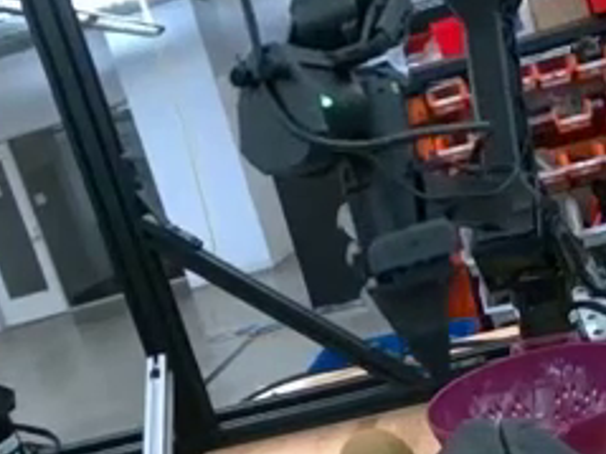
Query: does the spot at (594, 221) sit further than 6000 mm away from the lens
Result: No.
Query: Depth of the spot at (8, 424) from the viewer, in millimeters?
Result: 901 mm.
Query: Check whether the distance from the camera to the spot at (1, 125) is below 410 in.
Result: Yes.
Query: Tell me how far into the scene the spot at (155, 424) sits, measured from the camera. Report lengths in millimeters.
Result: 775 mm.
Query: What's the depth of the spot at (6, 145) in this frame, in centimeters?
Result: 498.9 cm.
